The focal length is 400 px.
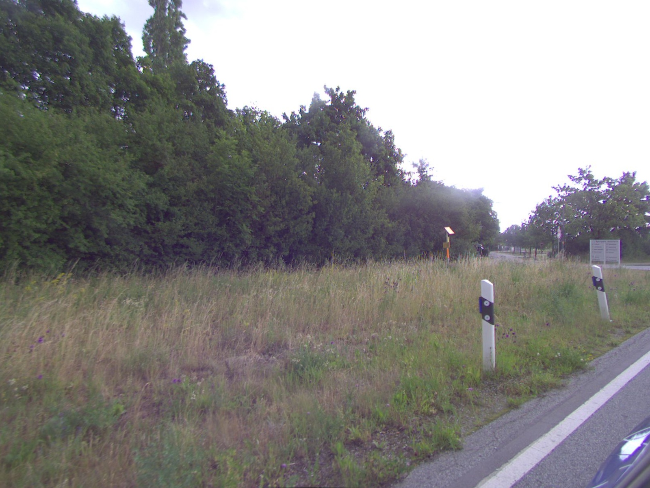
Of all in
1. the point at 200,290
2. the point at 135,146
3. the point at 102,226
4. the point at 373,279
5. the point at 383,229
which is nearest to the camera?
the point at 200,290

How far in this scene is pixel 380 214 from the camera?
56.3 ft

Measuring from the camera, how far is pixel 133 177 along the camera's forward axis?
11.1 metres

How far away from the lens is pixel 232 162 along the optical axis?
14.4 m

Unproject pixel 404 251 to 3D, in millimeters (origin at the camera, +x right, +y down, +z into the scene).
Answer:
(3892, 337, 19879)

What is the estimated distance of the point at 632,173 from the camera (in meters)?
48.9

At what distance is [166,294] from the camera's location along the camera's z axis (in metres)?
7.68

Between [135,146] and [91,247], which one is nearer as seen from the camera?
[91,247]

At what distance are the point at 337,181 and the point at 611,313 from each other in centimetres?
1081

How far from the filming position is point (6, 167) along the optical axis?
27.5 feet

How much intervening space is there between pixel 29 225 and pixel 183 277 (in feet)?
12.4

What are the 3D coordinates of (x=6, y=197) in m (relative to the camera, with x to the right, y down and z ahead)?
(-7.99, -1.12, 9.84)

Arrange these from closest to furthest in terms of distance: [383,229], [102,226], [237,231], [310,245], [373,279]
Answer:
[373,279] → [102,226] → [237,231] → [310,245] → [383,229]

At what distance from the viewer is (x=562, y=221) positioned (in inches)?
1904

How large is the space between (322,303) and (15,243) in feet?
28.1

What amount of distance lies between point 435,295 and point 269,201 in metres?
7.46

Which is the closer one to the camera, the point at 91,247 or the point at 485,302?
the point at 485,302

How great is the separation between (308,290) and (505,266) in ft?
32.3

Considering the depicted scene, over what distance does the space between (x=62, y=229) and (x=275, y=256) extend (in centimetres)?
710

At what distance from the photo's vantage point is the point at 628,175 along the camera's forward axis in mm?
47863

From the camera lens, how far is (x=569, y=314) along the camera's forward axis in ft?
25.2

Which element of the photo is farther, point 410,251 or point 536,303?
point 410,251

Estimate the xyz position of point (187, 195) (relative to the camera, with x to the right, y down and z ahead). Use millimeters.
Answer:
(-4477, -1521, 12994)
